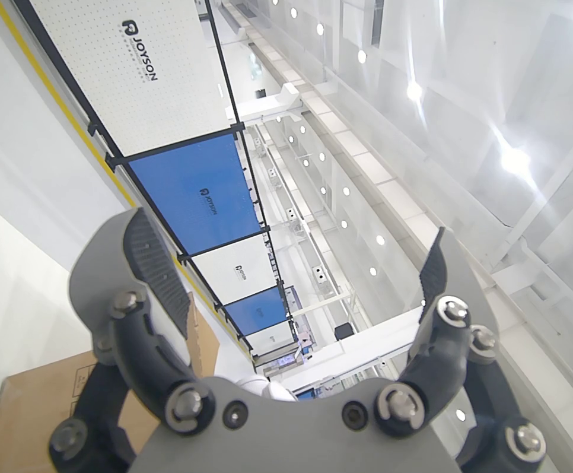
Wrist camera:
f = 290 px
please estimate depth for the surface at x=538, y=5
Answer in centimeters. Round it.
371 cm
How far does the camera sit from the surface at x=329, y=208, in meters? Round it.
9.89 m
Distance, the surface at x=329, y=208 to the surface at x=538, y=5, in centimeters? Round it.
717 cm
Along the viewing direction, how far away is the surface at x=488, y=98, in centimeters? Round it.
513 cm
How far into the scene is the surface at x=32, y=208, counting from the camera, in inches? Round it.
54 in
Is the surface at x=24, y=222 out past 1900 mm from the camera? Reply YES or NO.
NO
